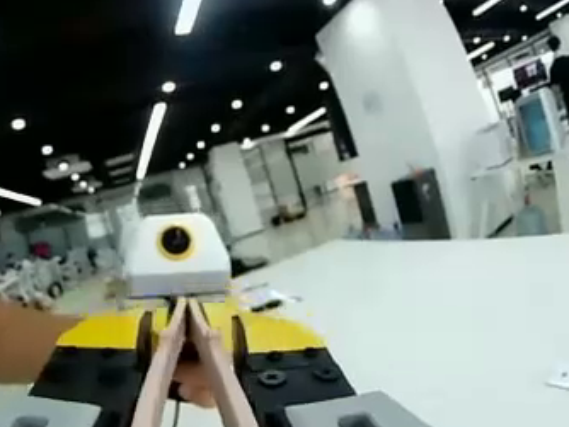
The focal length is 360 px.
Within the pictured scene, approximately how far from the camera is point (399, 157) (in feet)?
10.554

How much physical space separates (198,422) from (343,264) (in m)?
1.080

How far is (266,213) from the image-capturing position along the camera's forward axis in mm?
5842

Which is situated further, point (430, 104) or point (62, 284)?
point (62, 284)

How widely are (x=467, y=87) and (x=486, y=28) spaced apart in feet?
9.880

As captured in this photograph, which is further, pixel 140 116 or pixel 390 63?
pixel 140 116

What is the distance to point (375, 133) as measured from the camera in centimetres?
340.5

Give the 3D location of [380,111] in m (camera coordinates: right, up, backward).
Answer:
(0.943, 0.916, -3.255)

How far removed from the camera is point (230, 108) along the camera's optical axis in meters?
5.406

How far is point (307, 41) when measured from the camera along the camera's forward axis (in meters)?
3.947

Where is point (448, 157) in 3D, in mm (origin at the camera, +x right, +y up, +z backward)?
(1422, 409, -2836)

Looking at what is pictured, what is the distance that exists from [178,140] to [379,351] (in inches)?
207.88

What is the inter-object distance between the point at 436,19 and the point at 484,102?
0.942 m

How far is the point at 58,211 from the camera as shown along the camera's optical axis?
17.882 ft

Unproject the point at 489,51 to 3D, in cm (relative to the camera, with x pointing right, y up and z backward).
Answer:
(401.1, 266.2, -544.6)

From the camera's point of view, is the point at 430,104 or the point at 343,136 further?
the point at 343,136

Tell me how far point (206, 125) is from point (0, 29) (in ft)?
12.142

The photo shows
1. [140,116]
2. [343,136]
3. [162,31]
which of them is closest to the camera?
[162,31]

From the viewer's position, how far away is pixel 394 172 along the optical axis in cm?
333.5

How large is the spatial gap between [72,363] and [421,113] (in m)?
3.137

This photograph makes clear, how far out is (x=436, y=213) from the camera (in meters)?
2.880

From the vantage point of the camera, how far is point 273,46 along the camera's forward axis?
12.574 feet

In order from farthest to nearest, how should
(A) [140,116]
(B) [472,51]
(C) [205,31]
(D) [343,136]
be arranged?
(B) [472,51], (A) [140,116], (D) [343,136], (C) [205,31]
